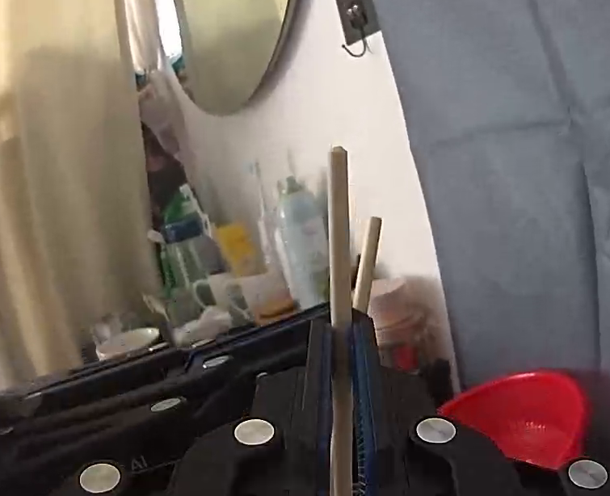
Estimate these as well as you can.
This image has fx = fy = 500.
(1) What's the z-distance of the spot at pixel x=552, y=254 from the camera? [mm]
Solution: 363
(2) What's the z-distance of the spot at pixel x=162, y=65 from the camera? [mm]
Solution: 1027
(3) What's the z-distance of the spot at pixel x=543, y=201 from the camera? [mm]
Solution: 357
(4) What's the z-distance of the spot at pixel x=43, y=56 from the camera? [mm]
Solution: 849
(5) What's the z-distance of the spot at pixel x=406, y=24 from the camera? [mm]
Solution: 419
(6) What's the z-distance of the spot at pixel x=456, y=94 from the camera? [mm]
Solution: 397
